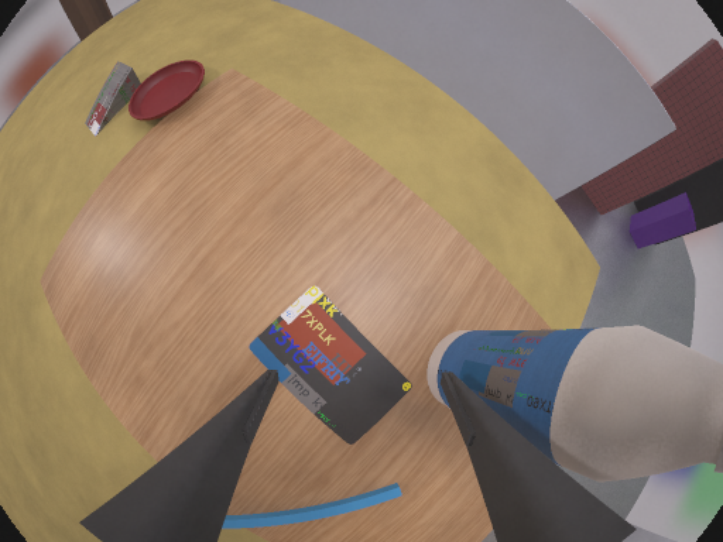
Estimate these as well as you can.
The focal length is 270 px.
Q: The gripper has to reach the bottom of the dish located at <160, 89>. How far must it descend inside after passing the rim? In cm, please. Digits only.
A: 0.9
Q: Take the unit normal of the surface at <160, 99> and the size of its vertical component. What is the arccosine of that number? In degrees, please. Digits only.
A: 1
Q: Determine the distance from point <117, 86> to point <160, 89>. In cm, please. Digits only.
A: 5.1
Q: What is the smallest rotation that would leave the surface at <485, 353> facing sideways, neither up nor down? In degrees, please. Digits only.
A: 0
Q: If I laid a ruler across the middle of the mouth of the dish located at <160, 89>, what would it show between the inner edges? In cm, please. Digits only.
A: 7.3
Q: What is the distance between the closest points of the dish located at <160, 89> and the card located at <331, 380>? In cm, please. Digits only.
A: 18.3
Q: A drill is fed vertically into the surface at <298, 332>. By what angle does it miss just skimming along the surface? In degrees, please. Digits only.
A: 90
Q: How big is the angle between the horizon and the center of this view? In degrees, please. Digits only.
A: 76
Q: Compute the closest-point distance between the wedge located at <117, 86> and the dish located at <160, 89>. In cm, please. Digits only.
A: 1.1
